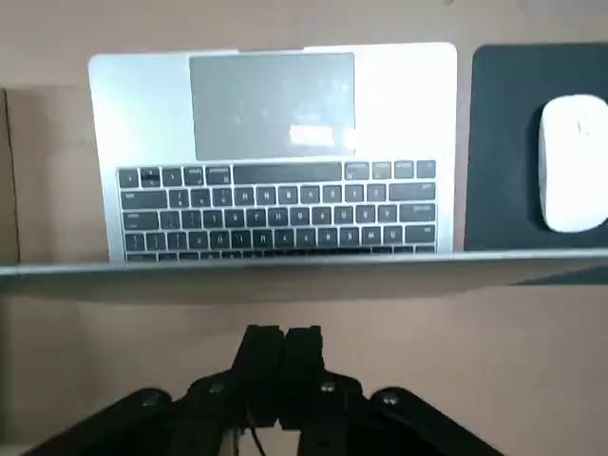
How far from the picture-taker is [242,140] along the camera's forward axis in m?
0.313

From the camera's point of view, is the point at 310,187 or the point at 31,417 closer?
the point at 310,187

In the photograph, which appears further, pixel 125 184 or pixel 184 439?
pixel 125 184

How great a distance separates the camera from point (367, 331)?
34.0cm

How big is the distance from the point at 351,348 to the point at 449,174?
0.180 metres

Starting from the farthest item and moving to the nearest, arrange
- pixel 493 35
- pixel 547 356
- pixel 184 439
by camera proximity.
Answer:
pixel 547 356 > pixel 493 35 > pixel 184 439

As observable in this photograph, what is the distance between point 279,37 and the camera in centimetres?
30.6

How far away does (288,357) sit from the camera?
12.1cm

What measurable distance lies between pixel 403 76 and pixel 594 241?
226 millimetres

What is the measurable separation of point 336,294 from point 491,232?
0.150m

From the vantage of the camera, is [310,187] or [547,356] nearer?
[310,187]

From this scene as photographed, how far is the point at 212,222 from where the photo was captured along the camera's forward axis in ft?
1.061

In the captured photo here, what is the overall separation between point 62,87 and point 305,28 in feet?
0.703

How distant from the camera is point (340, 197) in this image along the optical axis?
1.047 feet

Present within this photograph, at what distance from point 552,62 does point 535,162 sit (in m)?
0.084

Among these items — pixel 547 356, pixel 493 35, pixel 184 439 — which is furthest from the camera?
pixel 547 356

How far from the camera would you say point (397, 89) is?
30.6cm

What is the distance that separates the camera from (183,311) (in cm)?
33.9

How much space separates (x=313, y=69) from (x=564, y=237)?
0.877ft

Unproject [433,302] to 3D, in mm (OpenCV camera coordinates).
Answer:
(116, 65, 336)

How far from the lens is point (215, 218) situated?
32.3 cm

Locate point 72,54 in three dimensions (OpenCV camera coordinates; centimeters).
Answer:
(-19.9, -15.1, 30.9)

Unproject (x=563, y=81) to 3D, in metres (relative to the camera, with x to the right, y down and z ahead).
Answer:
(0.218, -0.128, 0.308)
